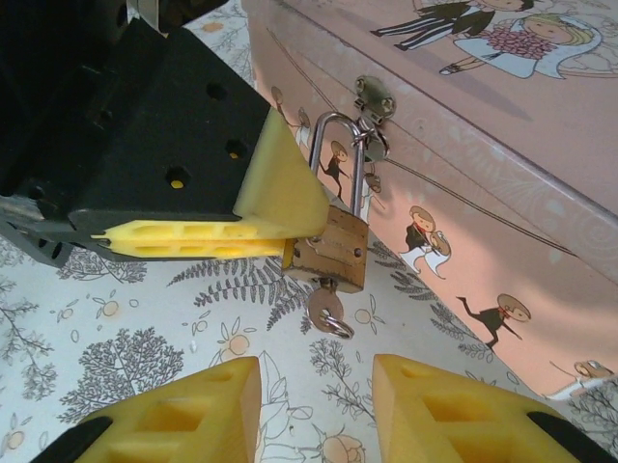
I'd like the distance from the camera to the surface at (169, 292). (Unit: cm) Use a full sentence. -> From where the picture was taken, the surface at (169, 292) is about 21.8 centimeters away.
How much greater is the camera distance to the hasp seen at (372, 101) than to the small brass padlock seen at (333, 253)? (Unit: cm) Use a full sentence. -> How much farther the hasp seen at (372, 101) is than the small brass padlock seen at (333, 253) from the camera: 2.1 centimeters.
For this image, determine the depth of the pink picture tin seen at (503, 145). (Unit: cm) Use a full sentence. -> Judging by eye, the pink picture tin seen at (503, 145) is 11.3 centimeters from the camera.
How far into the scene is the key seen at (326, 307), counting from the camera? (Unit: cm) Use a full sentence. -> From the lens, the key seen at (326, 307) is about 12.5 centimeters away.
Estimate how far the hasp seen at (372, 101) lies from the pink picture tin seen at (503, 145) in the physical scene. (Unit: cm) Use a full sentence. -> The distance from the pink picture tin seen at (503, 145) to the hasp seen at (372, 101) is 5.4 centimeters.
